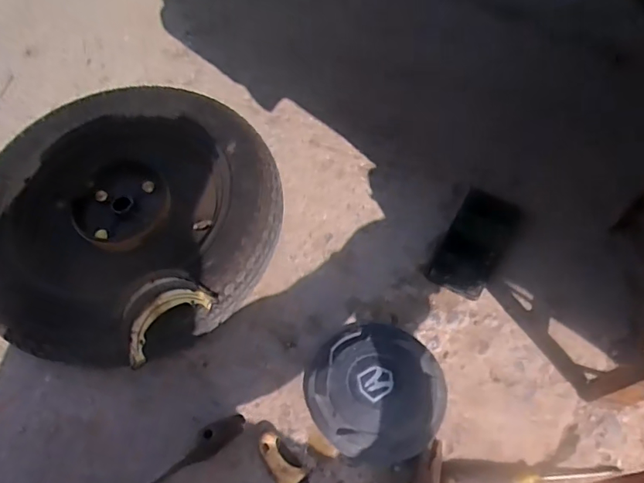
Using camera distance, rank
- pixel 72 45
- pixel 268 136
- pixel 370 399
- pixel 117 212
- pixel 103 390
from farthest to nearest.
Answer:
pixel 72 45 > pixel 268 136 > pixel 117 212 > pixel 103 390 > pixel 370 399

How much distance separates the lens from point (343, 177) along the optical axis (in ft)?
2.624

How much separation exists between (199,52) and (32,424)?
2.249 ft

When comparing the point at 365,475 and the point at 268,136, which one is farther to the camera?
the point at 268,136

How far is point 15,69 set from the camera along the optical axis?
3.138 ft

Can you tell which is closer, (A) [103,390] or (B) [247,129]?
(A) [103,390]

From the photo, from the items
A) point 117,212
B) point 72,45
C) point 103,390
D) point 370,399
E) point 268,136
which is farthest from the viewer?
point 72,45

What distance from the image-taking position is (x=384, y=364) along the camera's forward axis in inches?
24.04

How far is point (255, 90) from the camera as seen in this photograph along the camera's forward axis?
2.999 ft

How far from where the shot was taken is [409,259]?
719 mm

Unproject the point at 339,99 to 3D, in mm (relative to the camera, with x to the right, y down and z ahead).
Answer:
(30, -260, 926)

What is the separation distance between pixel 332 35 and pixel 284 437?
796mm

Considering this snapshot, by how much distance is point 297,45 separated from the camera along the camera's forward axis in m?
1.020

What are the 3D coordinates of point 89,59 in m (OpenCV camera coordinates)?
(-0.454, -0.354, 0.964)

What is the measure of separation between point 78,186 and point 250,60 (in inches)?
16.11

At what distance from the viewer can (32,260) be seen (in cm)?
64.1

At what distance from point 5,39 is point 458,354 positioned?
1.023 meters

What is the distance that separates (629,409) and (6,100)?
1.110m

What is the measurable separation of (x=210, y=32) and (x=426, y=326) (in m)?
0.703

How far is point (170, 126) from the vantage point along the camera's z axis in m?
0.775

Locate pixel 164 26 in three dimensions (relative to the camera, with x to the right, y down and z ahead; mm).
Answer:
(-315, -429, 995)

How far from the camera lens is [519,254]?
70.2 cm

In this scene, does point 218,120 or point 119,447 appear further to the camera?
point 218,120
